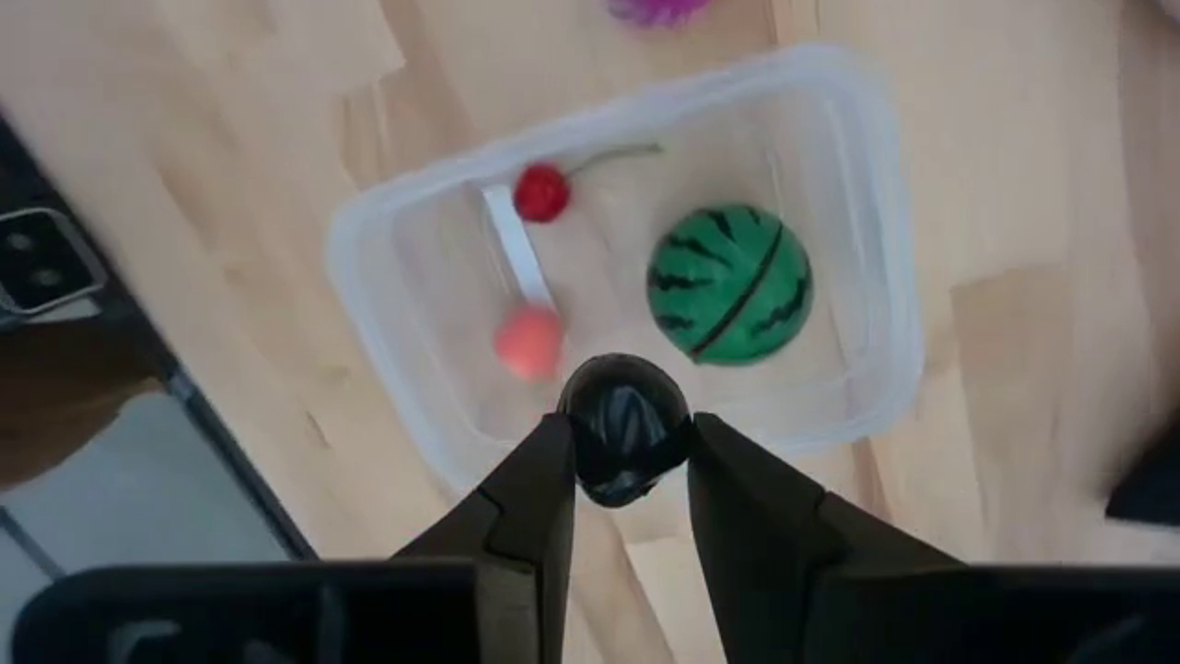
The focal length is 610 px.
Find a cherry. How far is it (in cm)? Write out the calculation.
Location: (539, 190)
Edge pixels: (519, 215), (561, 173)
Apparent size = √((561 − 519)² + (215 − 173)²) = 59 px
Real size ≈ 2.4 cm
Depth = focal length × real size / apparent size = 610 × 2.4 / 59 = 24.8 cm
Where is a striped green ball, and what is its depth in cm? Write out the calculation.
Location: (729, 283)
Edge pixels: (648, 284), (812, 284)
Apparent size = 812 − 648 = 164 px
Real size ≈ 5.7 cm
Depth = focal length × real size / apparent size = 610 × 5.7 / 164 = 21.2 cm
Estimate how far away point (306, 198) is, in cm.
27.5
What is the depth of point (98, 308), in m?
0.30
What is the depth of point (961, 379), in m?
0.28
